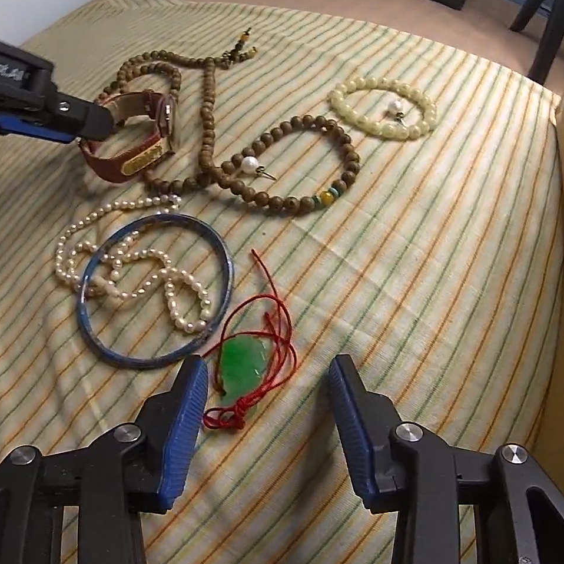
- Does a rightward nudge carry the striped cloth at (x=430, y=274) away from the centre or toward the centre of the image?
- Away from the centre.
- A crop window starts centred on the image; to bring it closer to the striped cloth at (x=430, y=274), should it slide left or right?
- Right.
